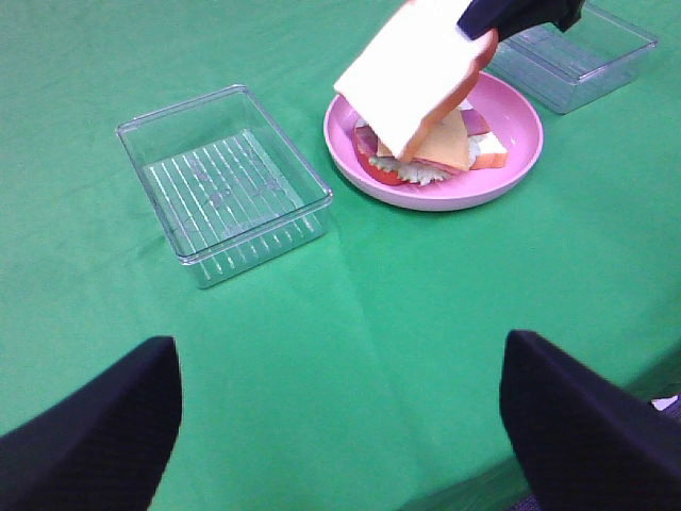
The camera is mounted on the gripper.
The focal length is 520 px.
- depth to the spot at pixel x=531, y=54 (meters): 0.570
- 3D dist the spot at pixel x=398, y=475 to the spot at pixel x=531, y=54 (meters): 0.451
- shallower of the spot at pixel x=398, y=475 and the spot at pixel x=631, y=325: spot at pixel x=398, y=475
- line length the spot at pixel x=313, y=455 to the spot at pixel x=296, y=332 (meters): 0.091
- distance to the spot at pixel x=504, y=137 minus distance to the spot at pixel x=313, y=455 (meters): 0.186
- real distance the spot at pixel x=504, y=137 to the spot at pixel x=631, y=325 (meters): 0.217
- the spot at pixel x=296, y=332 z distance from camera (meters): 0.402
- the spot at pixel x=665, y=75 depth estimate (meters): 0.606
